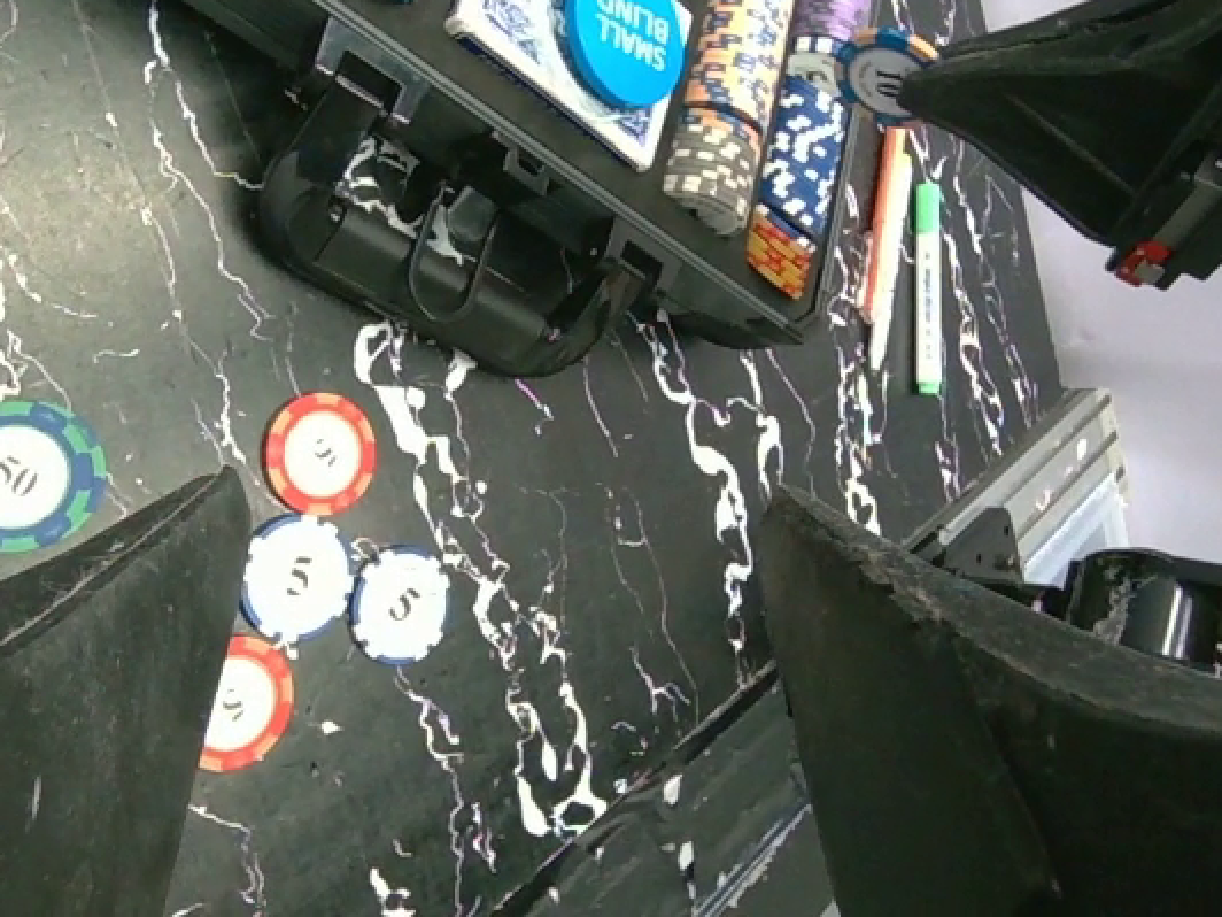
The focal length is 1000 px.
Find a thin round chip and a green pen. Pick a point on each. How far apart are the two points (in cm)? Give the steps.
Thin round chip: at (17, 469), depth ≈ 26.0 cm
Green pen: at (931, 352), depth ≈ 56.9 cm
Difference across the image ≈ 37.4 cm
Depth difference = 56.9 - 26.0 = 30.9 cm
Straight-line distance = √(difference across the image² + depth difference²) = √(37.4² + 30.9²) = 48.5 cm
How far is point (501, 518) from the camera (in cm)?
37.2
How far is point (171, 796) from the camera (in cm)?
11.7
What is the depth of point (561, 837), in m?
0.382
